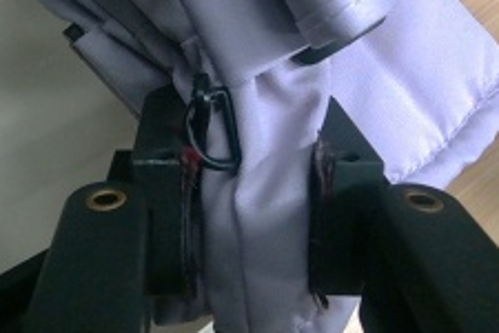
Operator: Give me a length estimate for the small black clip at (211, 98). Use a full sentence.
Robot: Measured along its longest side, the small black clip at (211, 98) is about 1.8 cm.
